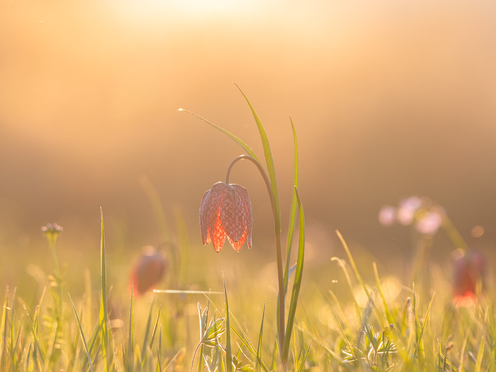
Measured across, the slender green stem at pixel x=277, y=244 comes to 3 mm.
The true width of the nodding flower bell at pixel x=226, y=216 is 31 mm.
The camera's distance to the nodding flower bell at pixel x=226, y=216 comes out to 426 mm.
